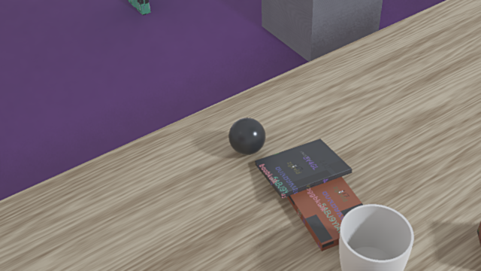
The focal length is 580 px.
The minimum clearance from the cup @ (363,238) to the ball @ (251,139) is 16.3 cm.
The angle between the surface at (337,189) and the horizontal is 0°.
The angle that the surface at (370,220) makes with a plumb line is 3°.
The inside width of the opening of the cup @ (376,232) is 6.4 cm.
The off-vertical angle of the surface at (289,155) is 79°.
